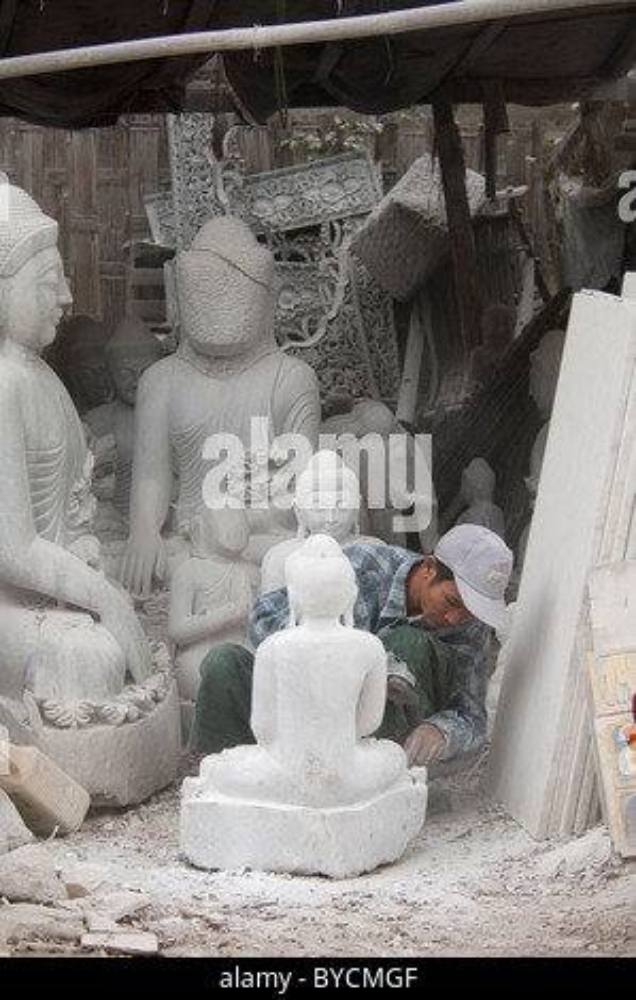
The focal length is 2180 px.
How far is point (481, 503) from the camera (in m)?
10.242
